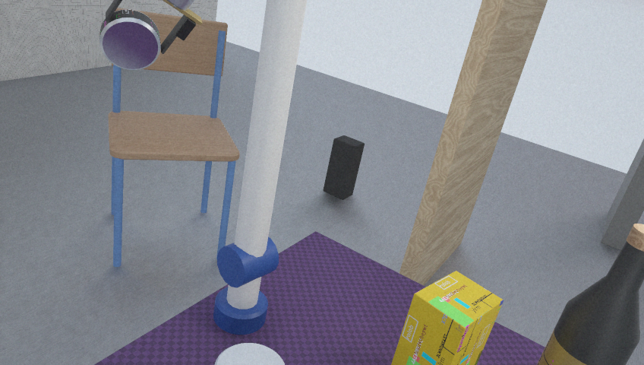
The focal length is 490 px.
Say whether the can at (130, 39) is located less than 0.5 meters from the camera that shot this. No
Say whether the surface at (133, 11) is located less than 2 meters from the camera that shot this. Yes
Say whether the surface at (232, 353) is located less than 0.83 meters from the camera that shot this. Yes
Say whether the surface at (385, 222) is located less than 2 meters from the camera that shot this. No
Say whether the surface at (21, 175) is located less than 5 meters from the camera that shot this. Yes
